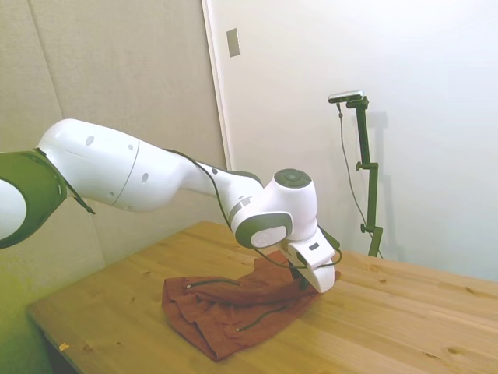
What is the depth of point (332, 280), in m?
0.631
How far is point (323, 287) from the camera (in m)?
0.625
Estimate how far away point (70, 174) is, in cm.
38.6
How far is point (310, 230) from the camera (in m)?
0.608
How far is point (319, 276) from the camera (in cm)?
60.7
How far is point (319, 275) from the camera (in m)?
0.607
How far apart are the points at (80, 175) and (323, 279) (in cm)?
47.2
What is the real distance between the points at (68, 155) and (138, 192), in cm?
9.5
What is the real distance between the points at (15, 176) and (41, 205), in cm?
4.0
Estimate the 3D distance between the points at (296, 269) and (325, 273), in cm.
14.7
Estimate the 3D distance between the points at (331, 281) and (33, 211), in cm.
53.3
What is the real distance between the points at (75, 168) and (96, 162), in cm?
2.5
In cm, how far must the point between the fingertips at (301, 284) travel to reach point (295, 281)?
1.7
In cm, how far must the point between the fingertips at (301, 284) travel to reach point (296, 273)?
4.1
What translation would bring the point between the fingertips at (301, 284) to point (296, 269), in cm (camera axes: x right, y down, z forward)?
-1.7, -4.6, -2.4
